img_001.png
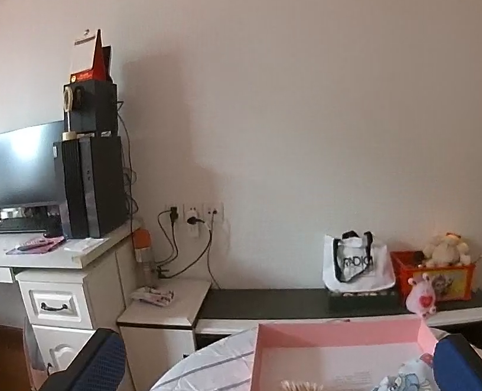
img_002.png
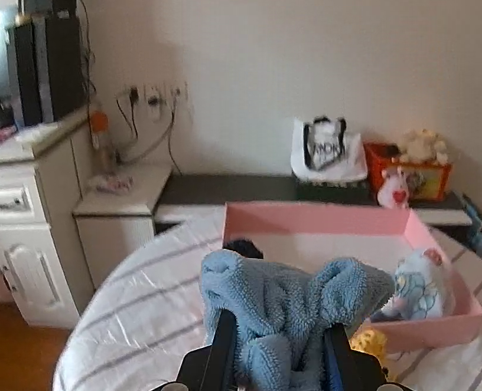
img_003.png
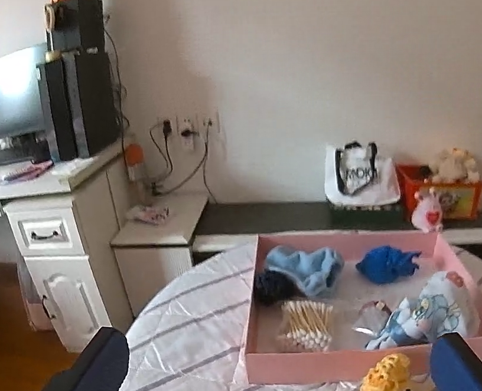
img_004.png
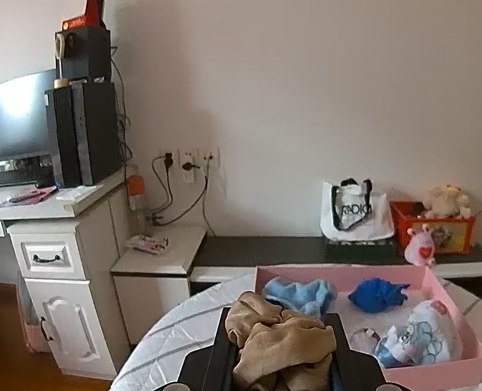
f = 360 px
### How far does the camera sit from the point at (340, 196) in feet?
Approx. 4.9 ft

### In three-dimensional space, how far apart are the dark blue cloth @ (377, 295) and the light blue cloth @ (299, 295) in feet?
Approx. 0.4 ft

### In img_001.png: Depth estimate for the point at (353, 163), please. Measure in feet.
Approx. 5.5 ft

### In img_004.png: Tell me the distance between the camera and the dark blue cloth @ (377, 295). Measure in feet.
Approx. 1.7 ft

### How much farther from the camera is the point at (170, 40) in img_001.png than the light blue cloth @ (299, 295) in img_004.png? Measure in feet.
3.7 ft

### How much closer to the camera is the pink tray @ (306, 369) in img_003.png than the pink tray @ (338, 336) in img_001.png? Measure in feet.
0.6 ft

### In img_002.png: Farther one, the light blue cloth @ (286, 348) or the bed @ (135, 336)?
The bed

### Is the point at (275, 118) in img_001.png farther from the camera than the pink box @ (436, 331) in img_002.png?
Yes

